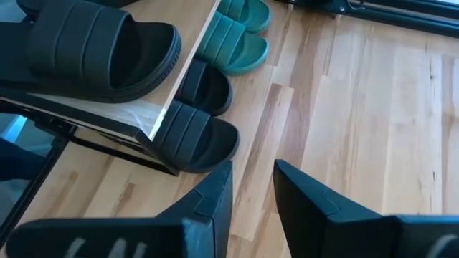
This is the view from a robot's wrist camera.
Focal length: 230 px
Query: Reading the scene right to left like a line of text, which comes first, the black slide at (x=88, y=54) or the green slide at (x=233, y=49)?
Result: the green slide
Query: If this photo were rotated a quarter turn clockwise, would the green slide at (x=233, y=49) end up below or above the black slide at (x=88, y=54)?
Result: below
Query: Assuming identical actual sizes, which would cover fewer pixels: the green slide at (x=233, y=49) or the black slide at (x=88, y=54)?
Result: the green slide
